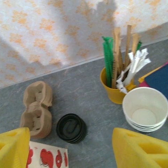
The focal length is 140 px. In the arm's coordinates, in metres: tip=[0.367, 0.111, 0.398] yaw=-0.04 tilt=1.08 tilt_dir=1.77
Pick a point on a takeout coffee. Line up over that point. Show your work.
Takeout coffee: pixel (71, 128)
Spot straight below the gripper: (127, 161)
Offset right in the picture ≈ -0.148 m
Offset up in the picture ≈ 0.098 m
Picture right, in the arm's axes = (cos(yaw), sin(yaw)) = (cos(-0.04), sin(-0.04)) = (0.999, -0.040)
Picture up, in the arm's axes = (-sin(yaw), cos(yaw)) = (0.040, 0.999)
Move = offset right × picture right + offset up × picture up = -0.148 × (0.999, -0.040) + 0.098 × (0.040, 0.999) = (-0.144, 0.104) m
New position = tip + move = (0.367, 0.111) + (-0.144, 0.104) = (0.223, 0.215) m
Distance to move = √((-0.144)² + 0.104²) = 0.178 m
Lined up already (within 0.02 m)? 0.178 ≥ 0.02, so no
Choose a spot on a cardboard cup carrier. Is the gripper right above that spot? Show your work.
Cardboard cup carrier: pixel (37, 112)
Spot straight below the gripper: (127, 161)
Offset right in the picture ≈ -0.276 m
Offset up in the picture ≈ 0.165 m
Picture right, in the arm's axes = (cos(yaw), sin(yaw)) = (cos(-0.04), sin(-0.04)) = (0.999, -0.040)
Picture up, in the arm's axes = (-sin(yaw), cos(yaw)) = (0.040, 0.999)
Move = offset right × picture right + offset up × picture up = -0.276 × (0.999, -0.040) + 0.165 × (0.040, 0.999) = (-0.269, 0.176) m
New position = tip + move = (0.367, 0.111) + (-0.269, 0.176) = (0.098, 0.287) m
Distance to move = √((-0.269)² + 0.176²) = 0.321 m
Lined up (within 0.02 m)? 0.321 ≥ 0.02, so no
